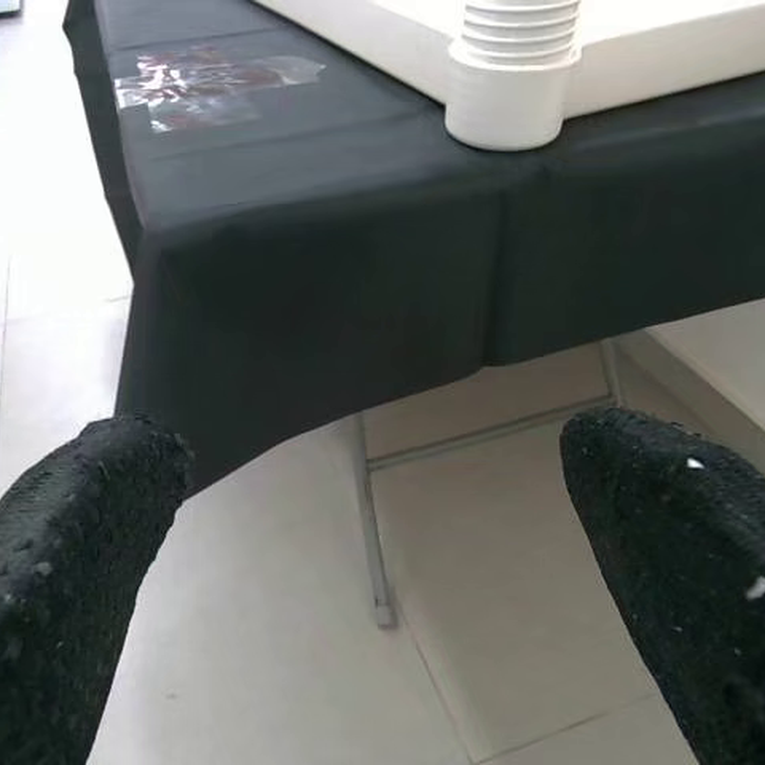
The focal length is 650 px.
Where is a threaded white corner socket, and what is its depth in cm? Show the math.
Location: (512, 72)
Edges: (450, 75), (569, 75)
Apparent size = 569 - 450 = 119 px
Real size ≈ 5.1 cm
Depth = focal length × real size / apparent size = 650 × 5.1 / 119 = 27.9 cm
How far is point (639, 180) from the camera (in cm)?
29.4
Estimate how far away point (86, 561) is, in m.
0.069
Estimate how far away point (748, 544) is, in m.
0.064
